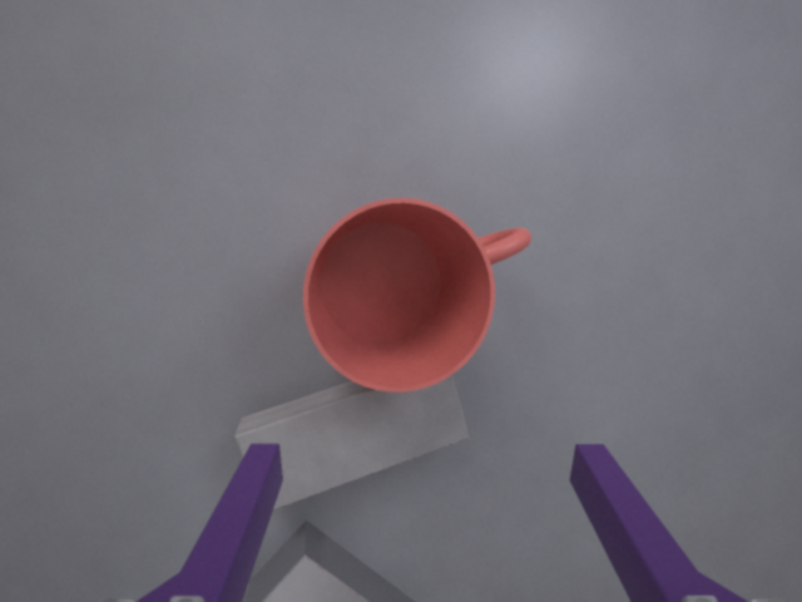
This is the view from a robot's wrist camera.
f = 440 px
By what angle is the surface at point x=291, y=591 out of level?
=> 0°
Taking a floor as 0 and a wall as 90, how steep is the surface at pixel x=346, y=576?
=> 89°
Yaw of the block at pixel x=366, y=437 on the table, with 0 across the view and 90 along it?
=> 16°
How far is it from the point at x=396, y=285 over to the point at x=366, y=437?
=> 92 millimeters
